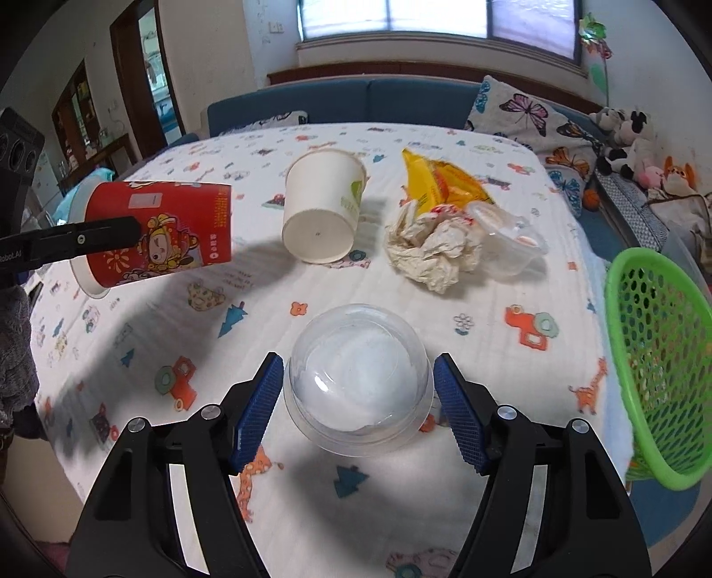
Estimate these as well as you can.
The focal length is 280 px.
Q: What's the as-the-crow-flies distance from the yellow wrapper at x=441, y=177 to the patterned sheet at x=311, y=288? [centimetres]
A: 14.7 cm
Q: What's the as-the-crow-flies distance from the red cup at x=169, y=231 to the tipped white paper cup at x=322, y=209? [centimetres]
A: 10.0 cm
Q: would the tipped white paper cup at x=322, y=209 be more than 2.9 cm across
A: Yes
